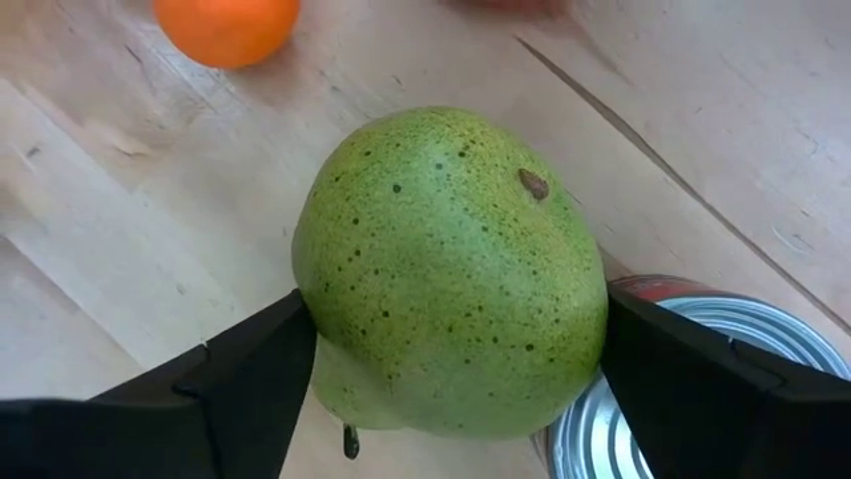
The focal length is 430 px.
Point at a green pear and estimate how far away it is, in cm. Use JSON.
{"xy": [452, 272], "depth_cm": 7.8}
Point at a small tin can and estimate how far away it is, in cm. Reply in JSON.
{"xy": [605, 433], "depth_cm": 11.5}
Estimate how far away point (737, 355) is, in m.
0.07
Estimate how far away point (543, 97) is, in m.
0.14
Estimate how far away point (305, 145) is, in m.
0.15
